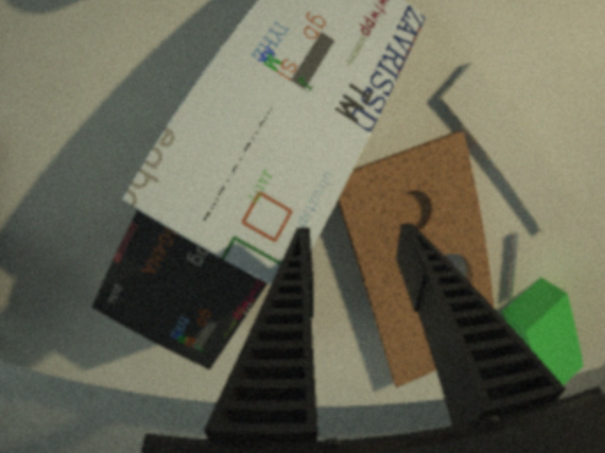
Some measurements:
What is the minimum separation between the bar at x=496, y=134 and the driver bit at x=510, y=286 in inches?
0.6 inches
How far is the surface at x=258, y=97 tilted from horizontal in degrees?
19 degrees
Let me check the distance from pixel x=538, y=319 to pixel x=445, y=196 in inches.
4.8 inches
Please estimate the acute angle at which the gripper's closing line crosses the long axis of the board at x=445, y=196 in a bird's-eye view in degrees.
72 degrees
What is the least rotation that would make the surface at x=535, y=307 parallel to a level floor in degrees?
89 degrees
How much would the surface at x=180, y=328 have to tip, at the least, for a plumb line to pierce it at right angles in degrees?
0 degrees
